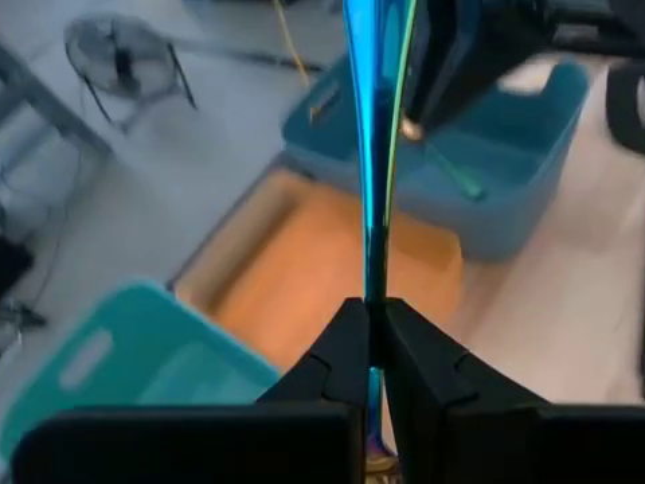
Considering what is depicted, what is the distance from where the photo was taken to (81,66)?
94.84 inches

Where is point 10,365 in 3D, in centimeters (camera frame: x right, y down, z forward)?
(-133.5, 52.6, 187.6)

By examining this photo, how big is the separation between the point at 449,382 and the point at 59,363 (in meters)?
0.447

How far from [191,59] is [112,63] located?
0.604 metres

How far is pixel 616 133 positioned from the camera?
0.446 metres

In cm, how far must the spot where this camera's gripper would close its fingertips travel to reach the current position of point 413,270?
35.4

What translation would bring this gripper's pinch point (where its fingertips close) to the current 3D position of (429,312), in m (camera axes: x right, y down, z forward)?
(0.084, 0.044, 0.284)

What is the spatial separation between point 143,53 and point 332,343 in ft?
8.988

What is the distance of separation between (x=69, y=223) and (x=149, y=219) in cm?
54.6

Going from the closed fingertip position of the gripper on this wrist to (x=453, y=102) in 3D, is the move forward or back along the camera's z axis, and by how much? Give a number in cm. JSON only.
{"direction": "forward", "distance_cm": 13.9}

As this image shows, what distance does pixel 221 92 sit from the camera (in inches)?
100.52

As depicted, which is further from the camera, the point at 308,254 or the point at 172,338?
the point at 308,254

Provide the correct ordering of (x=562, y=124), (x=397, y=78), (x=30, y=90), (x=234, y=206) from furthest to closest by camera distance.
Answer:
1. (x=30, y=90)
2. (x=234, y=206)
3. (x=562, y=124)
4. (x=397, y=78)

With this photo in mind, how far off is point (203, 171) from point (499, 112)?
6.204 ft

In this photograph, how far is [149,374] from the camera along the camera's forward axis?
478 millimetres

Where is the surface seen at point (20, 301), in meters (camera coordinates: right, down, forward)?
(-1.439, 0.286, 2.098)

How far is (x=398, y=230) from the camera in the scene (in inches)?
17.19

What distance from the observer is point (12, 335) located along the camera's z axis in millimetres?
1973

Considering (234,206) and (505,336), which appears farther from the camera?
(234,206)

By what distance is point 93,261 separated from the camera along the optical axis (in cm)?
208.2

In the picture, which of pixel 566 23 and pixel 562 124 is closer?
pixel 566 23

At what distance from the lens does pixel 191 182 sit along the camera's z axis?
217.0 cm

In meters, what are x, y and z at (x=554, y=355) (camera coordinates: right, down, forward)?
(0.196, 0.096, 0.360)

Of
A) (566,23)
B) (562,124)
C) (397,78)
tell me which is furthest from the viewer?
(562,124)

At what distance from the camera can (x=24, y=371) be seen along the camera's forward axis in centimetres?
182.2

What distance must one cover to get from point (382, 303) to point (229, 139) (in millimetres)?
2284

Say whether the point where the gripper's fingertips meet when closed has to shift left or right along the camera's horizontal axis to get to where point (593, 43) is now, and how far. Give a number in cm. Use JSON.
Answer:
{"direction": "right", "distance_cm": 12.1}
